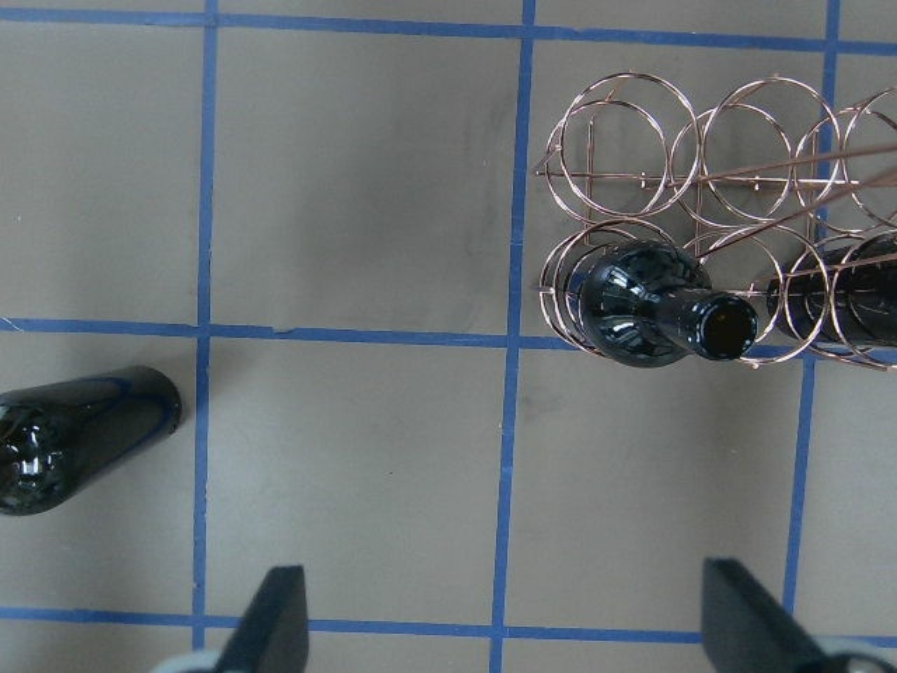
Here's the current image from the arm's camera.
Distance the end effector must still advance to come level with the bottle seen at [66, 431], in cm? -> Approx. 21.1 centimeters.
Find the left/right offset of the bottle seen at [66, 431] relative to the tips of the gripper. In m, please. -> Looks like 0.236 meters to the left.
